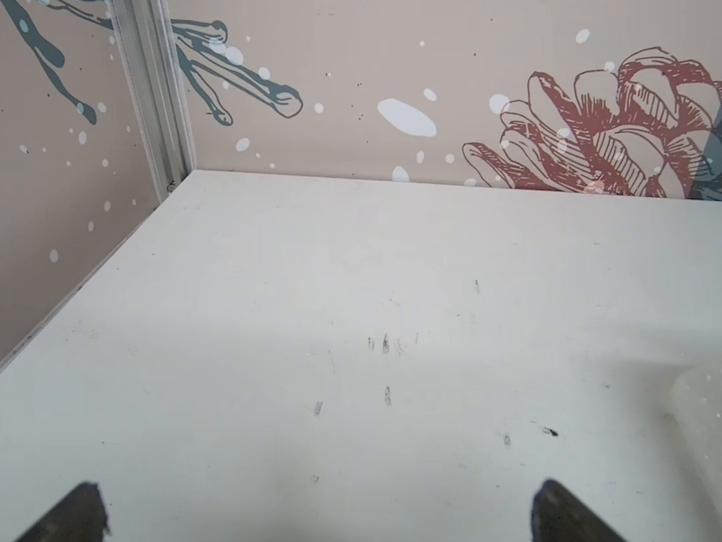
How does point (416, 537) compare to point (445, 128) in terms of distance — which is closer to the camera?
point (416, 537)

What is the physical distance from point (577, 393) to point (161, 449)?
0.745 ft

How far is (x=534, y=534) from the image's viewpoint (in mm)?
101

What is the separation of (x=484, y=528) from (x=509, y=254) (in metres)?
0.206

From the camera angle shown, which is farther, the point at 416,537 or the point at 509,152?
the point at 509,152

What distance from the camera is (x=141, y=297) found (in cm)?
31.2

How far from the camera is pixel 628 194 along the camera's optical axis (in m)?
0.480

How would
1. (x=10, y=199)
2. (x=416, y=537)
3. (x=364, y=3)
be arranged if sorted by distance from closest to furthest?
(x=416, y=537) → (x=10, y=199) → (x=364, y=3)

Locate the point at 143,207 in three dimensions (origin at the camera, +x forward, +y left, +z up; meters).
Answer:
(0.481, 0.254, 0.070)

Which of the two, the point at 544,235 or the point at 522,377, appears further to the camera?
the point at 544,235

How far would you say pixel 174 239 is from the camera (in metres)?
0.373

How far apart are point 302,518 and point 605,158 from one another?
1.414 ft

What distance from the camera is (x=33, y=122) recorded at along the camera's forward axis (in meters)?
0.327

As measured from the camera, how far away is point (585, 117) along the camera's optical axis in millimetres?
447

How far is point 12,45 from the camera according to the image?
0.300 m

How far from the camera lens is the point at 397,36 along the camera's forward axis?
1.392ft

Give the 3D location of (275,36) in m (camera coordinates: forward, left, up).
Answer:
(0.433, 0.089, 0.225)

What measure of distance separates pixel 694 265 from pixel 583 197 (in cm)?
10.5

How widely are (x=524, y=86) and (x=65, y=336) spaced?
1.457 ft

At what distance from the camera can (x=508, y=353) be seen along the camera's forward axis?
0.283m

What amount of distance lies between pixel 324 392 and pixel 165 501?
3.74 inches

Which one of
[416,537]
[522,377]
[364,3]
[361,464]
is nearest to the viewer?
[416,537]

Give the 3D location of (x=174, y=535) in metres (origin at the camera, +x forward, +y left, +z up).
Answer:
(0.193, 0.084, -0.110)
